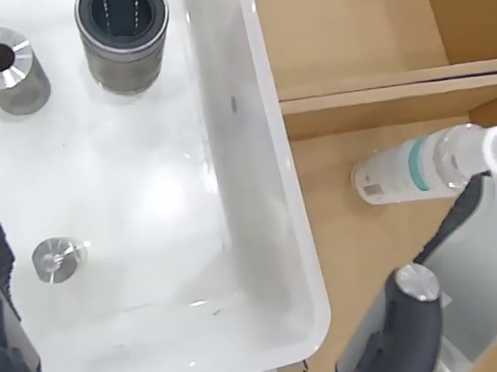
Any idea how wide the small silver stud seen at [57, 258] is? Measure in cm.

About 2.6cm, judging by the image.

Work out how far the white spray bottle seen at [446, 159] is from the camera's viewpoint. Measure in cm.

20.8cm.

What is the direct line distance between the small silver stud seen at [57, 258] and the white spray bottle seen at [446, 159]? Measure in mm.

I'd say 215mm.

